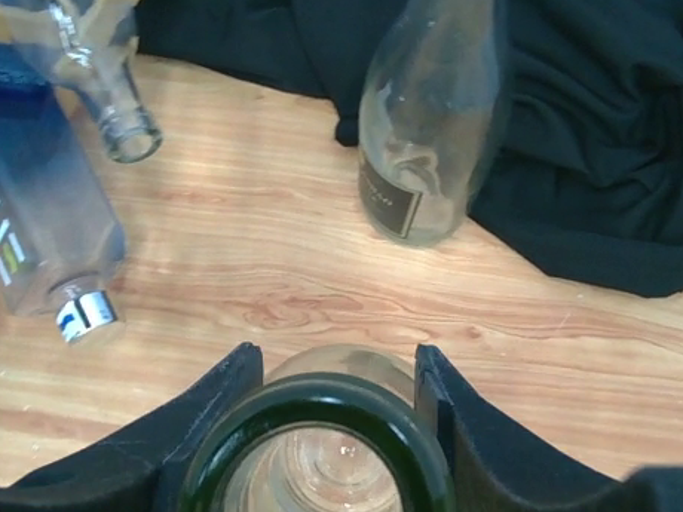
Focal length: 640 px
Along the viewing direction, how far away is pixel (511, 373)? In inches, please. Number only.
17.1
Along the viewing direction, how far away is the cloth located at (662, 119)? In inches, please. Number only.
16.9
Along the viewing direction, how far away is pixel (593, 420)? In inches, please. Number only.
16.6
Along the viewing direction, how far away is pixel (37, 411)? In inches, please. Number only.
16.9
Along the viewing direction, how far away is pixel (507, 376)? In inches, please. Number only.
17.1
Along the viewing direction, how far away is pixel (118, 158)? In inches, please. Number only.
13.3
